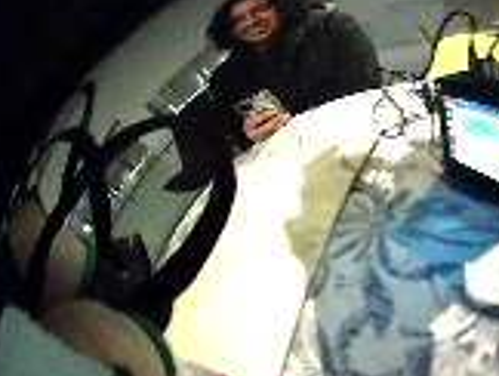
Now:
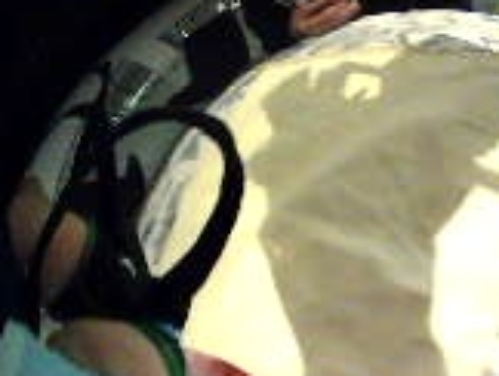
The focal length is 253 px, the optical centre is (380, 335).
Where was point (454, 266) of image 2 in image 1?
[293, 270]
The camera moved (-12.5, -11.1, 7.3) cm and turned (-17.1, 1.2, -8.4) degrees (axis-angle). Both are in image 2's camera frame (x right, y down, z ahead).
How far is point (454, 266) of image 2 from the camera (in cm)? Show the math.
In image 1: (293, 270)
Lens distortion: too large to triangulate
Estimated depth ≈ 14.4 cm
